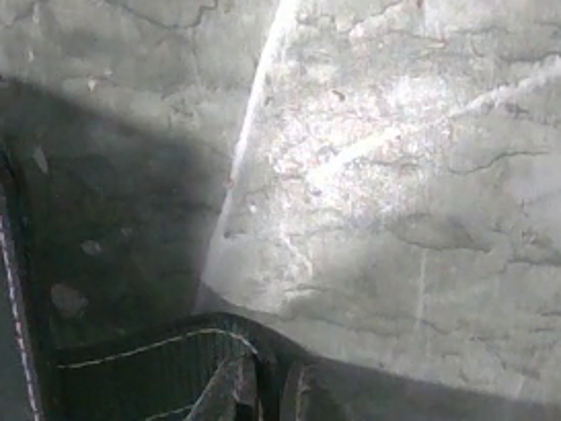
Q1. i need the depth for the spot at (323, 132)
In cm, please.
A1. 12.9 centimeters.

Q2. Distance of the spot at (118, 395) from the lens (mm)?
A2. 160 millimeters.

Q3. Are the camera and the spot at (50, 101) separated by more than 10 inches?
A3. No.

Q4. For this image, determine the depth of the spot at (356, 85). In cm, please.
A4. 12.4 centimeters.

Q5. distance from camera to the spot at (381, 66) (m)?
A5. 0.121 meters.

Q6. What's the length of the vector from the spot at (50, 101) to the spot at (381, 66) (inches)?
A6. 2.4 inches.

